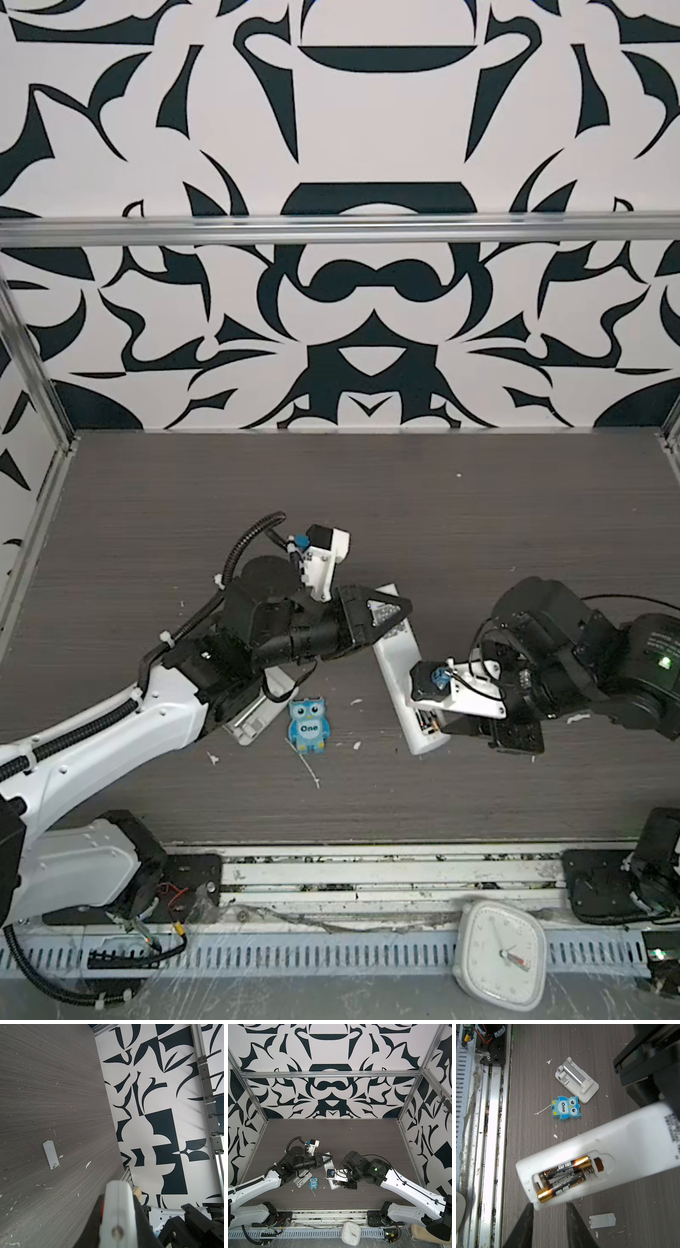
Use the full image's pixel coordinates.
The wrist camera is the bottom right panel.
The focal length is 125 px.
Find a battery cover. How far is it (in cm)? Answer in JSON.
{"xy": [602, 1220], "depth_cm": 29.0}
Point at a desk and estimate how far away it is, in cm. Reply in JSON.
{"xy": [651, 1208], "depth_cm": 30.9}
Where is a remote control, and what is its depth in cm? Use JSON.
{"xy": [622, 1148], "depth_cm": 9.6}
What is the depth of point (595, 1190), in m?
0.106
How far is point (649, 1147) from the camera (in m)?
0.093
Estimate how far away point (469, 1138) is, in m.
0.284
